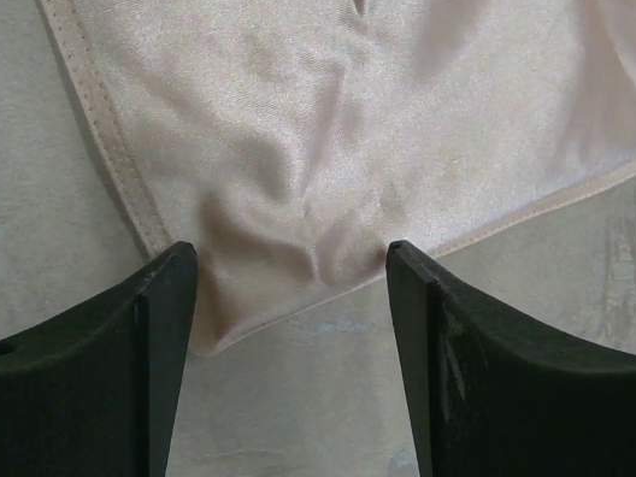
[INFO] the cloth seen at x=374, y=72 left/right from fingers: 26 millimetres to the right.
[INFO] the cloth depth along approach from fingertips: 50 millimetres.
